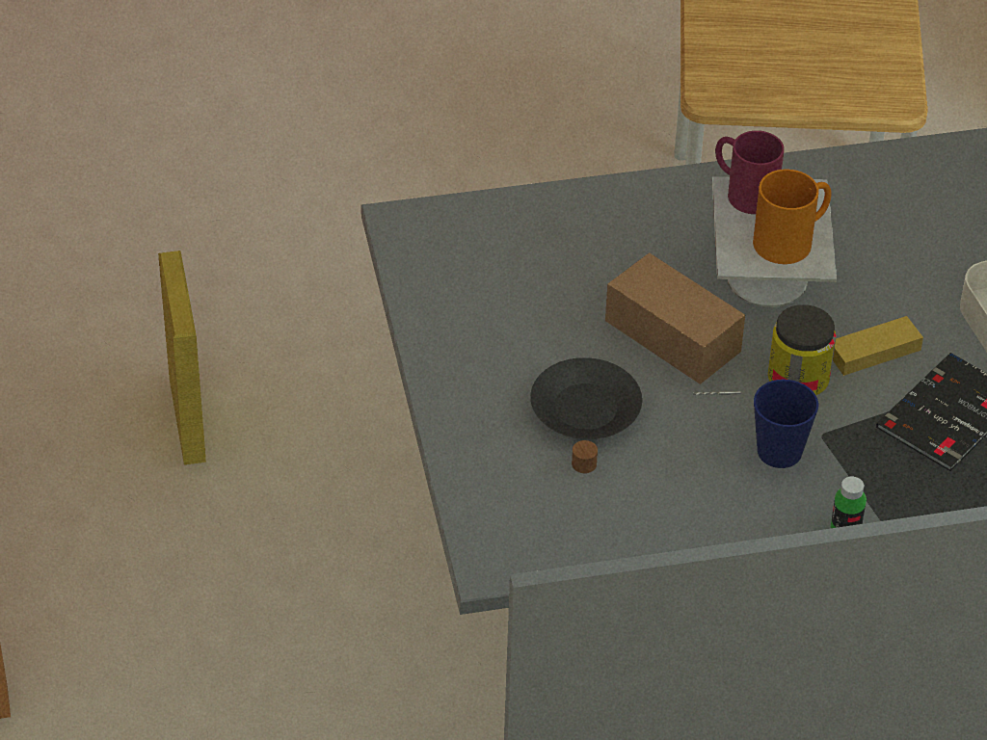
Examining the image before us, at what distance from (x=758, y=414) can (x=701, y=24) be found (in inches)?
59.09

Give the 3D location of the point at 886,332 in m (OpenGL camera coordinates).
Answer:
(0.570, 0.054, -4.234)

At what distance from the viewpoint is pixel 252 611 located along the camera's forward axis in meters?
4.967

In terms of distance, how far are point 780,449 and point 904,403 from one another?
229 millimetres

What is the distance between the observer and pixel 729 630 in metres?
3.489

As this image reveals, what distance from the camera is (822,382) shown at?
4.161 metres

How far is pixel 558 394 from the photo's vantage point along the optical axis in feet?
13.674

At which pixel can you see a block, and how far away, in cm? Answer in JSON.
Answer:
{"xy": [876, 345], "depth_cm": 421.6}

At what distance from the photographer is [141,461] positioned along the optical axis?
5.199 meters

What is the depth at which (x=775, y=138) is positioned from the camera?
13.956ft

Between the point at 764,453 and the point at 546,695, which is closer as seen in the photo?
the point at 546,695

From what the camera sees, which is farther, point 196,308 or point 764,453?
point 196,308

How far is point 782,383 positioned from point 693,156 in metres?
1.265

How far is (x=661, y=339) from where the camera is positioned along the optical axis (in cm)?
420.0

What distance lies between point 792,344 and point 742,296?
0.736 feet

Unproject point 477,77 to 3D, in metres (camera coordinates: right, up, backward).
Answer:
(-0.032, 0.595, -5.942)

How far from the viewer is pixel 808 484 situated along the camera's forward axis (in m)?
4.064

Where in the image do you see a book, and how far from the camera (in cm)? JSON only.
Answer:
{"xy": [942, 412], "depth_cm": 414.9}
